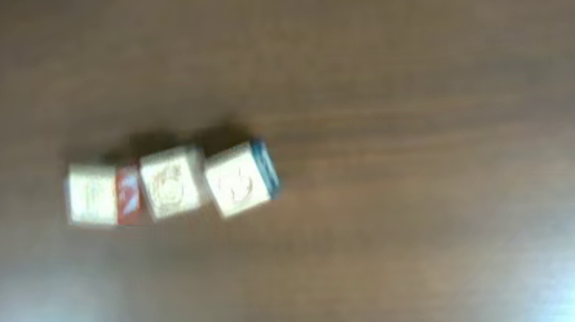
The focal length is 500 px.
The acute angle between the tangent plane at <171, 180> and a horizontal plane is 9 deg.
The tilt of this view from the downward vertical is 15 deg.
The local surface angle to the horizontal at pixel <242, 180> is 9 deg.
